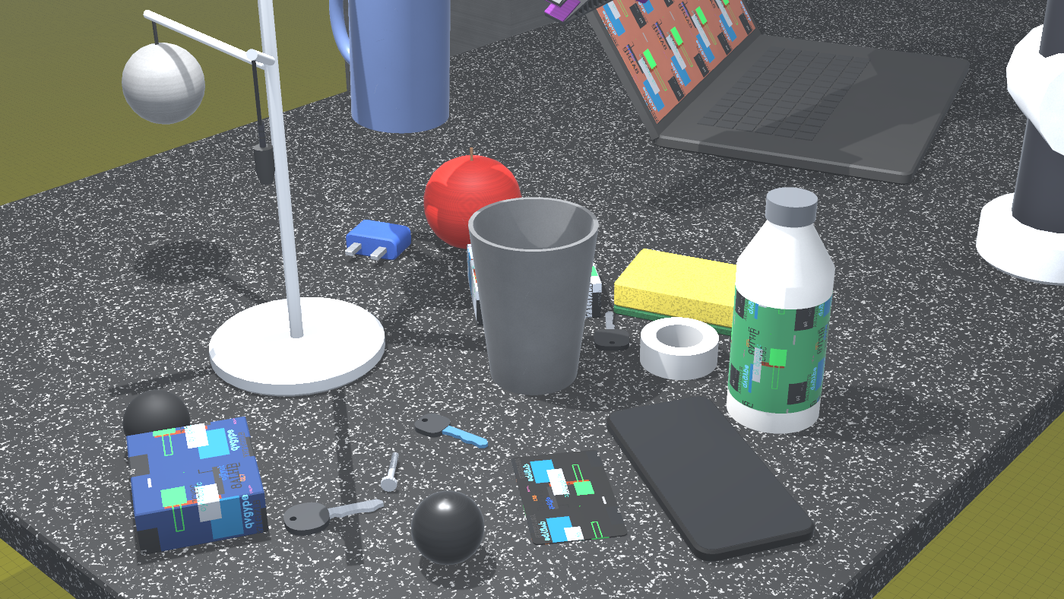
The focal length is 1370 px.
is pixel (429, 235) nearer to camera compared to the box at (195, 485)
No

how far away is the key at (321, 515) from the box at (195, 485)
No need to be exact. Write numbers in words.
Seven centimetres

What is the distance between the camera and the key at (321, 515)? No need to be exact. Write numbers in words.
Seventy-eight centimetres

